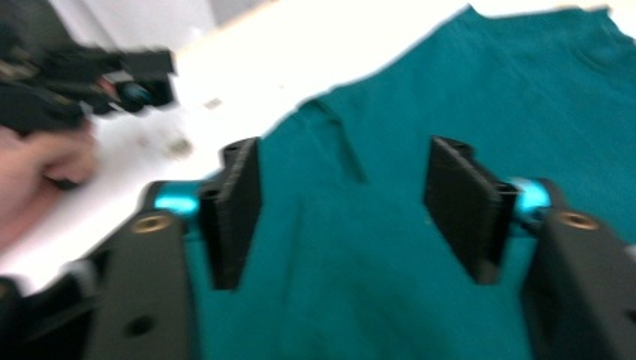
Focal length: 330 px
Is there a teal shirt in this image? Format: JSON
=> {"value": true}
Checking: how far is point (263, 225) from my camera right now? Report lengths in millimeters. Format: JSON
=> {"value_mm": 210}
